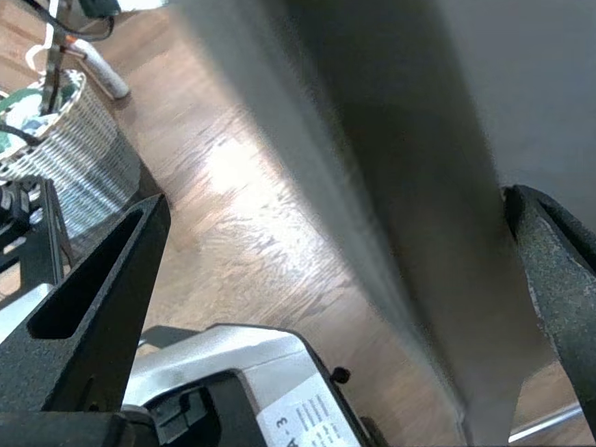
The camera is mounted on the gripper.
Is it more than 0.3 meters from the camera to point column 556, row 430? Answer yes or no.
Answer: yes
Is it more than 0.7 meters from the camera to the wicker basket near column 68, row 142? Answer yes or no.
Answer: yes
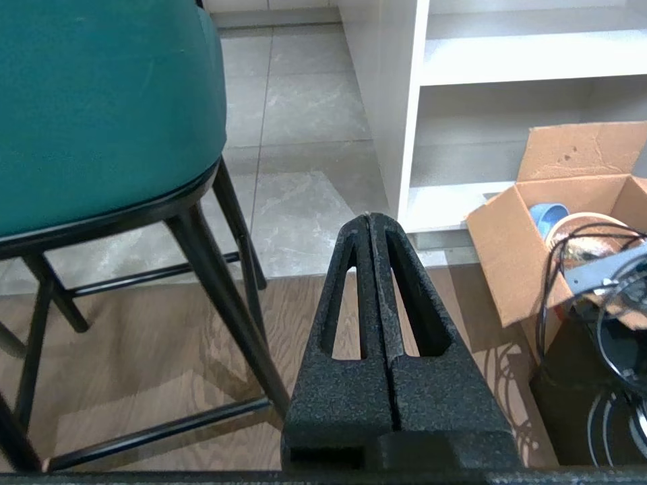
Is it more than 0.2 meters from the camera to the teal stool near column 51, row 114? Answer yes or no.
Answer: yes
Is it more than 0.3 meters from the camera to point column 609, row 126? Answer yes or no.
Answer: yes
